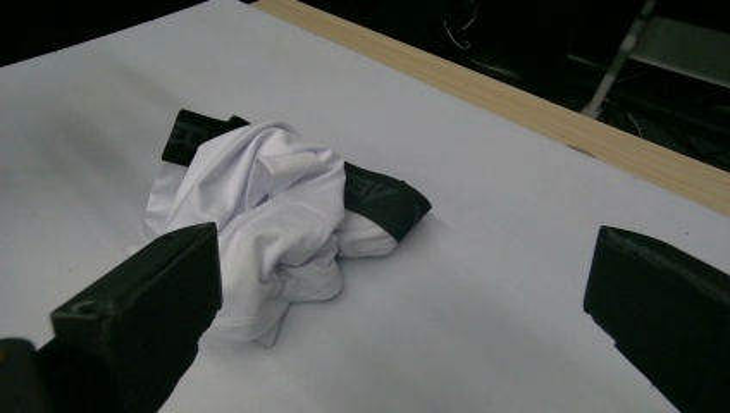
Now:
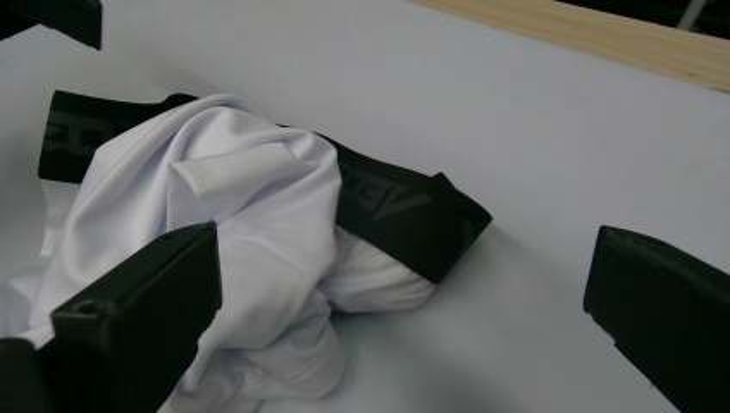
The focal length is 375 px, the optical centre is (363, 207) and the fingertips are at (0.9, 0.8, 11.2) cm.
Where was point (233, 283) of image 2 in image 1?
[290, 223]
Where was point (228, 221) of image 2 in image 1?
[280, 193]
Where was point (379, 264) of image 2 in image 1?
[367, 225]
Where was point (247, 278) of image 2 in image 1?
[297, 221]
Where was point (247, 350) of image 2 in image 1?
[290, 266]
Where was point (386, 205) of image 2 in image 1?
[371, 194]
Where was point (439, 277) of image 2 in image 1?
[400, 238]
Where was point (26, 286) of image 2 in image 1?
[153, 224]
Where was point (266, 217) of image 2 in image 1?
[304, 193]
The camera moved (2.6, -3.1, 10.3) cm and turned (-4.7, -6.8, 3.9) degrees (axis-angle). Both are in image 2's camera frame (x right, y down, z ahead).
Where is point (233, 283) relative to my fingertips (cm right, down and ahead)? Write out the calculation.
In image 1: (290, 223)
Lens distortion: small
Corrected for the turn = (290, 223) rotated by (4.7, 6.8, -3.9) degrees = (336, 196)
Disparity in x = 336 − 233 = 103 px
Pixels from centre = 336 − 363 = -27 px
Depth = (focal length × move right − pixels from centre × move ahead) / disparity = (375 × 2.6 − (-27) × 10.3) / 103 = (975 − (-278.1)) / 103 = 1253.1 / 103 = 12.2 cm
Right of the camera = (x − centre x) × depth / focal length = (233 − 363) × 12.2 / 375 = -4.2 cm
Down from the camera = (y − centre y) × depth / focal length = (283 − 207) × 12.2 / 375 = 2.5 cm
From the fingertips = (right, down, depth) − fingertips = (-4.2, 2.5, 12.2) − (0.9, 0.8, 11.2) = (-5.1, 1.7, 1.0) cm
Between the fingers? no
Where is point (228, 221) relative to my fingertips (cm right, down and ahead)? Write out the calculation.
In image 1: (280, 193)
Lens distortion: small
Corrected for the turn = (280, 193) rotated by (4.7, 6.8, -3.9) degrees = (324, 167)
Disparity in x = 324 − 228 = 96 px
Pixels from centre = 324 − 363 = -39 px
Depth = (focal length × move right − pixels from centre × move ahead) / disparity = (375 × 2.6 − (-39) × 10.3) / 96 = (975 − (-401.7)) / 96 = 1376.7 / 96 = 14.3 cm
Right of the camera = (x − centre x) × depth / focal length = (228 − 363) × 14.3 / 375 = -5.1 cm
Down from the camera = (y − centre y) × depth / focal length = (221 − 207) × 14.3 / 375 = 0.5 cm
From the fingertips = (right, down, depth) − fingertips = (-5.1, 0.5, 14.3) − (0.9, 0.8, 11.2) = (-6.0, -0.3, 3.1) cm
Between the fingers? no
